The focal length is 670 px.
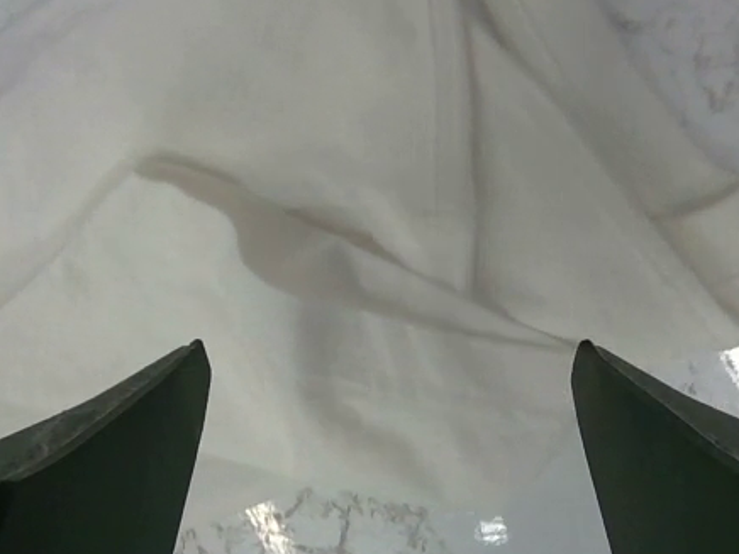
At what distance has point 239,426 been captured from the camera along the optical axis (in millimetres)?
263

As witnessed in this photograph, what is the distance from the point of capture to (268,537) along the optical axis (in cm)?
27.3

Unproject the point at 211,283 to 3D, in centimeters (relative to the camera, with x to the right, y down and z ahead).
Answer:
(-6.0, 0.3, 25.6)

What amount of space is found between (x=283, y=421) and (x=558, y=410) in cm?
10.3

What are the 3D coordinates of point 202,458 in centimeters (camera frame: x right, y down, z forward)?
(-6.8, 7.5, 27.6)

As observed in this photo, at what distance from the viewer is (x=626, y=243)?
0.205 meters

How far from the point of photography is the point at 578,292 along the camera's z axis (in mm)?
213

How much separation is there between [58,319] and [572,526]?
0.214 meters

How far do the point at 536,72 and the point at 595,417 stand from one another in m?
0.116

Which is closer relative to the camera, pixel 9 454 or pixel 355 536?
pixel 9 454

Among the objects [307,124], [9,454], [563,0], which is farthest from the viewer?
[307,124]

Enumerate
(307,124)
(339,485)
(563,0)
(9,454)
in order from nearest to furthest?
(9,454) < (563,0) < (307,124) < (339,485)

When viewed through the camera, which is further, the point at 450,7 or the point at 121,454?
the point at 450,7

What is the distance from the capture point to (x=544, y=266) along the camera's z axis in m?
0.215

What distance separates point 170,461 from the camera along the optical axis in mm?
127

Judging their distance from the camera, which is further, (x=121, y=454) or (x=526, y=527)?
(x=526, y=527)

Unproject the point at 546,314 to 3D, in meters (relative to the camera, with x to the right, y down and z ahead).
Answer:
(0.059, 0.012, 0.217)

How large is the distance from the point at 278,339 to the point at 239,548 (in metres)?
0.097

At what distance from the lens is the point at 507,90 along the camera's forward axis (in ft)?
0.680

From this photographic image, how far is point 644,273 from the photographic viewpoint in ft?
0.672

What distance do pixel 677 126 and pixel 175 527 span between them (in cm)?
17.2

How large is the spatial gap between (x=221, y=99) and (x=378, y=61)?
0.060 metres

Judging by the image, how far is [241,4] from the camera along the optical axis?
0.230m
